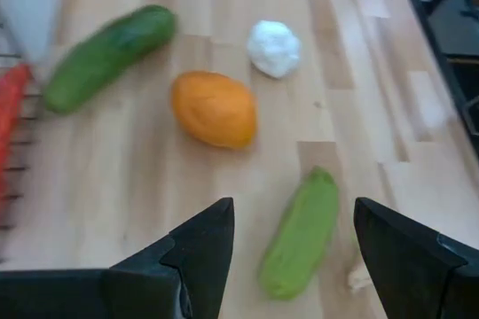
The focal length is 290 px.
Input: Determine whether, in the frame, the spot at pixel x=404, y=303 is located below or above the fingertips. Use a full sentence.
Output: In the frame, the spot at pixel x=404, y=303 is below the fingertips.
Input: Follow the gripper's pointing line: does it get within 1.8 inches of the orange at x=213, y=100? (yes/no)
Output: no
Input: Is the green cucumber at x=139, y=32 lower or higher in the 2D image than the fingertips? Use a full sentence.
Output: The green cucumber at x=139, y=32 is higher in the 2D image.
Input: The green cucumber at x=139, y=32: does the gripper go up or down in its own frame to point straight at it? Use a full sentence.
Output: For pointing at the green cucumber at x=139, y=32, the required vertical shift in the tool frame is up.
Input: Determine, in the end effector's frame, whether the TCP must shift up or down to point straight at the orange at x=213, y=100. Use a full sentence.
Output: In the gripper frame, pointing straight at the orange at x=213, y=100 requires the gripper to move up.
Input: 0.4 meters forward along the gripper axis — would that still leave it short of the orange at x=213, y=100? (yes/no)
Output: no
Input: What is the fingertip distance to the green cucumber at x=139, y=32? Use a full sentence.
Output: The green cucumber at x=139, y=32 is located 274 millimeters from the end effector's fingertips.
